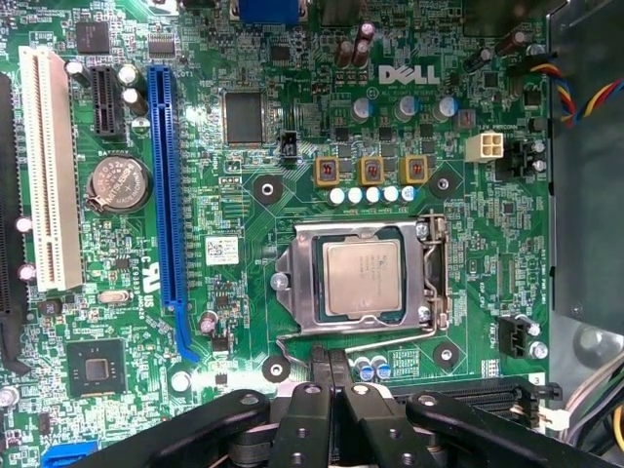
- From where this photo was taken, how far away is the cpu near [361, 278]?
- The camera is 16.0 centimeters from the cpu near [361, 278].
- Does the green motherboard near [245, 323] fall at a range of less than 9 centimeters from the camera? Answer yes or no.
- no
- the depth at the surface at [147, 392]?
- 15.8 centimeters or so.
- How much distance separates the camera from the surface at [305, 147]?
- 16.0 centimeters from the camera.
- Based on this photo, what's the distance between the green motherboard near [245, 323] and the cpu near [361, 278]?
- Close to 5.2 centimeters.
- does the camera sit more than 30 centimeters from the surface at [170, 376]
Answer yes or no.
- no
